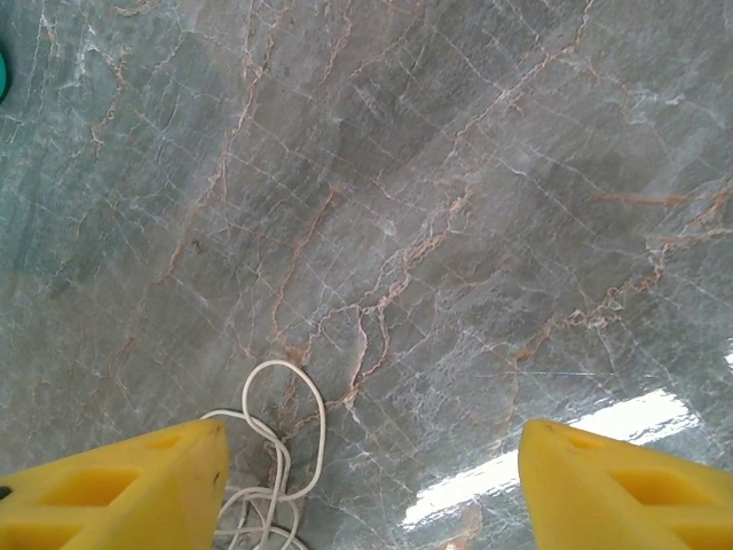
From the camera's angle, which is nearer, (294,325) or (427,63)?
(427,63)

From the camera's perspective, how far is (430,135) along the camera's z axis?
0.466 ft

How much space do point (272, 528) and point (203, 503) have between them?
13.6cm

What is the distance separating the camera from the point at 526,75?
12.8 centimetres

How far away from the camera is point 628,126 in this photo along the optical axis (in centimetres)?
12.0

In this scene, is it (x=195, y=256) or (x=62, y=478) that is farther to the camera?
(x=195, y=256)

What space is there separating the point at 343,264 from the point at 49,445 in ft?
0.750

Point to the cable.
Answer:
(281, 442)

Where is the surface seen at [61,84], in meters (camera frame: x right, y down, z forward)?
(-0.145, -0.087, 0.207)

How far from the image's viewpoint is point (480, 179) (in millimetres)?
138

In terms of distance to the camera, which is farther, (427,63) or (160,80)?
(160,80)

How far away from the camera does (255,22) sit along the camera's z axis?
0.161 m

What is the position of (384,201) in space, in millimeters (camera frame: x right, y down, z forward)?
(4, -24, 152)

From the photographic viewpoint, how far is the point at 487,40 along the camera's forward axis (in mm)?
131

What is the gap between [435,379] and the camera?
0.508 ft

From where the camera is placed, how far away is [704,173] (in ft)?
0.377

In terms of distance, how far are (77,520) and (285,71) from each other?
0.477 feet

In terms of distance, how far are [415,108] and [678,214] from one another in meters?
0.081
